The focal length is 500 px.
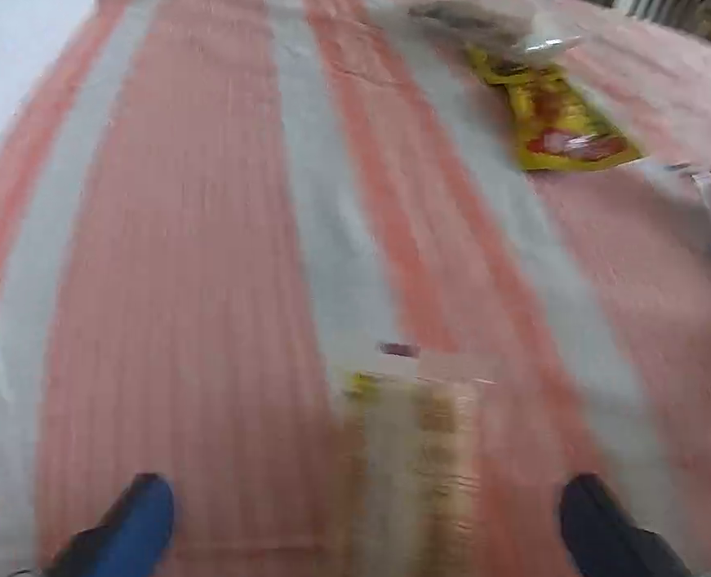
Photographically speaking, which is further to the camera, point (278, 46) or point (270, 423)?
point (278, 46)

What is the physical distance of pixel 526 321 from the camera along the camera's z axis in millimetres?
162

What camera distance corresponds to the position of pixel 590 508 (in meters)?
0.084

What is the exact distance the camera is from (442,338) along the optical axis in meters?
0.153

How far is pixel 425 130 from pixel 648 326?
0.437 feet

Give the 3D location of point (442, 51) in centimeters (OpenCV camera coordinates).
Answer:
(5.5, -15.6, 30.0)

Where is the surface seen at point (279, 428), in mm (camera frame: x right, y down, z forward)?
(-20, 37, 129)

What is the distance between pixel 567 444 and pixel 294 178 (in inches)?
5.50

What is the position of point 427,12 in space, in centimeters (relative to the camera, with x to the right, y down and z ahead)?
(4.6, -18.5, 29.7)

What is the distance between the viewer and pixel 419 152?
0.217 meters

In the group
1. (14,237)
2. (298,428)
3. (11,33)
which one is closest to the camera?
(298,428)

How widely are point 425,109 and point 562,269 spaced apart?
0.114 metres

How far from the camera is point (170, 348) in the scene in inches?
5.56

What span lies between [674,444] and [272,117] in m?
0.214

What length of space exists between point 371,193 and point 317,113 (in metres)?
0.063

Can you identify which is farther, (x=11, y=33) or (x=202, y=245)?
(x=11, y=33)

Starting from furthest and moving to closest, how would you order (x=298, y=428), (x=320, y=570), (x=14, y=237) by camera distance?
(x=14, y=237) → (x=298, y=428) → (x=320, y=570)

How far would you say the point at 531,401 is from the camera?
0.142 metres

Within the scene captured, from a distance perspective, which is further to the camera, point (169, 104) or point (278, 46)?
point (278, 46)

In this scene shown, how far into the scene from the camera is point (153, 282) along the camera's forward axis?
0.512 feet

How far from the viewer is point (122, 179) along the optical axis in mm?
189

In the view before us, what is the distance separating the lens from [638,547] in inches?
2.69

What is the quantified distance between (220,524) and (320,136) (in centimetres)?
16.6
